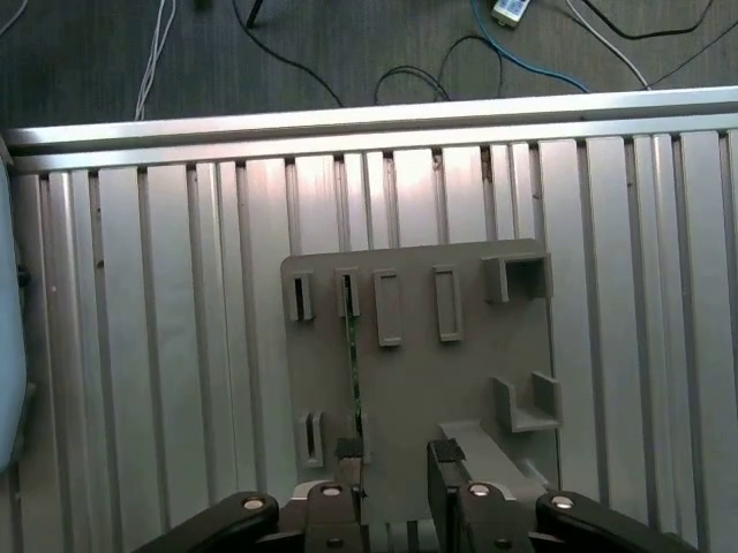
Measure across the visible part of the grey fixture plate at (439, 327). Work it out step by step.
Actual span ≈ 20.7 cm
Edges: (292, 393), (550, 373)
Span in pixels = √((550 − 292)² + (393 − 373)²) = 259 px
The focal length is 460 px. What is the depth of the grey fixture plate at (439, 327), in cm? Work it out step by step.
Depth = focal length × actual span ÷ span in pixels = 460 × 20.7 ÷ 259 = 36.8 cm
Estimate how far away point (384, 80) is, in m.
1.205
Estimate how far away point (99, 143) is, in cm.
36.8
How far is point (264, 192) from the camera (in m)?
0.370
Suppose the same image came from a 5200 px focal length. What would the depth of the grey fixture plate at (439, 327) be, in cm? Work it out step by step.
Depth = focal length × actual span ÷ span in pixels = 5200 × 20.7 ÷ 259 = 415.6 cm
